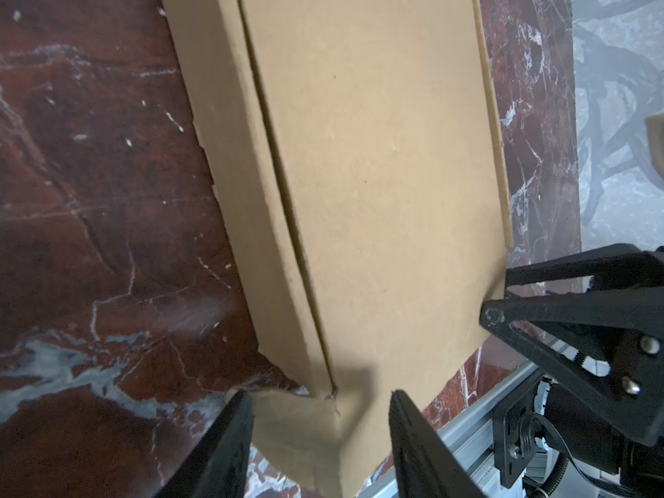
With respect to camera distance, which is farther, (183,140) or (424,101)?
(424,101)

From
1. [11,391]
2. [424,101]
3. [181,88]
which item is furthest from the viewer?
[424,101]

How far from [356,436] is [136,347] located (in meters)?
0.09

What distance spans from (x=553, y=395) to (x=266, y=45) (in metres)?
0.39

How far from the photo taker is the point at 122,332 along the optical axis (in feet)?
0.31

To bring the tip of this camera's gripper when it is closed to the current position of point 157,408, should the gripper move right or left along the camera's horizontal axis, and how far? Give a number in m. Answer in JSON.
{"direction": "left", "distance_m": 0.062}

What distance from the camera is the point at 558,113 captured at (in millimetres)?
430

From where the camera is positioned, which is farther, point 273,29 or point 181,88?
point 181,88

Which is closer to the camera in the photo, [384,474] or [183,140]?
[183,140]

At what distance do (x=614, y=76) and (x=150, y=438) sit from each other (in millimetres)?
759

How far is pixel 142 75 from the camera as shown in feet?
0.33

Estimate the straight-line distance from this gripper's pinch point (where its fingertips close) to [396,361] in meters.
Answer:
0.04

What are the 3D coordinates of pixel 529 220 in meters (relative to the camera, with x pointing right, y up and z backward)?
(0.238, 0.032, -0.346)

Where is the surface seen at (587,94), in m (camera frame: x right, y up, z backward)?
(0.463, 0.262, -0.523)

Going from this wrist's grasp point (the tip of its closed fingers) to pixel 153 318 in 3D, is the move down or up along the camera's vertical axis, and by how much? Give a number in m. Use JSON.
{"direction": "up", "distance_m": 0.026}

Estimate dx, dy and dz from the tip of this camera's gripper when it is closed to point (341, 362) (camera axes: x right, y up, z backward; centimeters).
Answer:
(0.7, 1.3, -0.1)

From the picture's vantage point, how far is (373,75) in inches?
4.25

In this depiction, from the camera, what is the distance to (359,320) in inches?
4.03

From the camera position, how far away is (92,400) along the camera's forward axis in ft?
0.30

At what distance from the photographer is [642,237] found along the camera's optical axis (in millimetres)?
484

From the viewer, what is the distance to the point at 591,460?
0.894 ft

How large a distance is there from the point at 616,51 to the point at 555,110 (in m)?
0.21

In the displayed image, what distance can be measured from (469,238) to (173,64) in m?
0.16

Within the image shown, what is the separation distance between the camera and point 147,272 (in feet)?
0.33

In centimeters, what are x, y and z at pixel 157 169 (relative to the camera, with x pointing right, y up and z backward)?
(-6.6, 2.8, -10.3)

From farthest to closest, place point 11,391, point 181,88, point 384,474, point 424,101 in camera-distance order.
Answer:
1. point 384,474
2. point 424,101
3. point 181,88
4. point 11,391

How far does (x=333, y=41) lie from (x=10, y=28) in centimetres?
9.9
